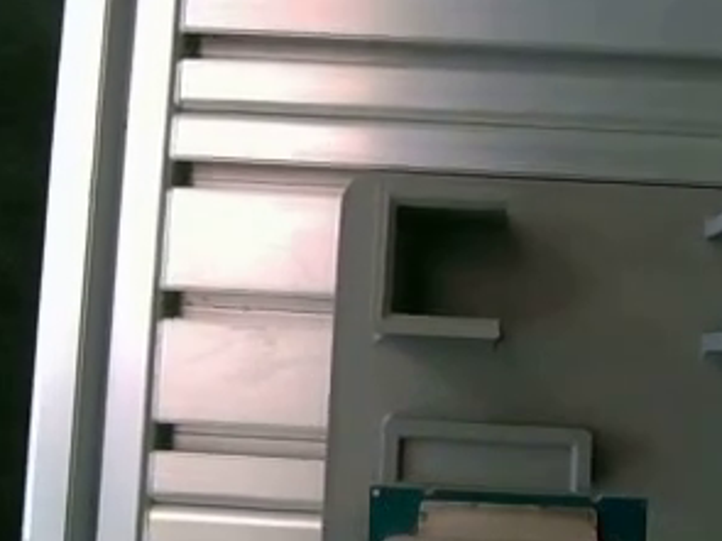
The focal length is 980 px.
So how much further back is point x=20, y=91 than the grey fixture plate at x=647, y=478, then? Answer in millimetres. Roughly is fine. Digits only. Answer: 916
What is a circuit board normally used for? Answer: It holds electronic parts and connects them electrically.
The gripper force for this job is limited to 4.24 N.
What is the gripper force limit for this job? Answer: The gripper force is limited to 4.24 N.
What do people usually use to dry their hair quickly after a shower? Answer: A hair dryer
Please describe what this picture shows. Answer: A grey plate with raised frames sits on a slotted silver metal surface, with part of a green board showing at the bottom edge.
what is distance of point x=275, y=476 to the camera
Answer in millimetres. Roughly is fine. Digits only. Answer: 292
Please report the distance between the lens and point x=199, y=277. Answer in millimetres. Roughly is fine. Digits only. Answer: 299
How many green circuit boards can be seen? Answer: Just one
